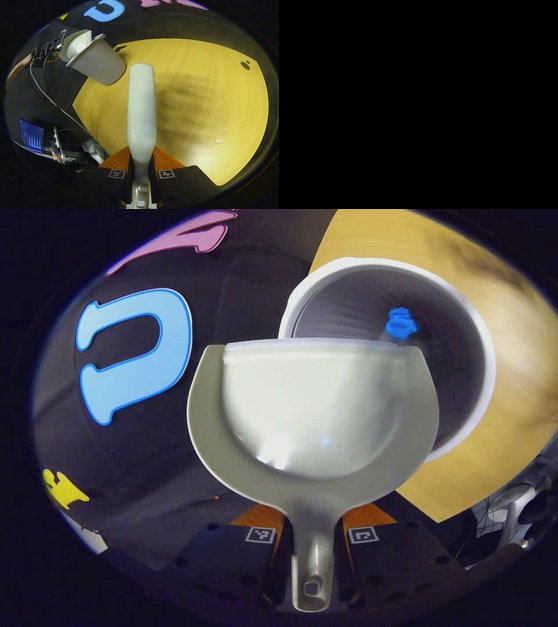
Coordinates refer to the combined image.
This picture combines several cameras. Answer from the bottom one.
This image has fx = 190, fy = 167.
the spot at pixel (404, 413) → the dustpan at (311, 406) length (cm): 7.2
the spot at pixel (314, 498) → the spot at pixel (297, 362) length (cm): 11.0
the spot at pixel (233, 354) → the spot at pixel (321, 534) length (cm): 15.9
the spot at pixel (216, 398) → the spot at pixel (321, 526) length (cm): 12.8
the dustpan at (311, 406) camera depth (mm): 133
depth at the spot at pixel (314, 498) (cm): 11.1
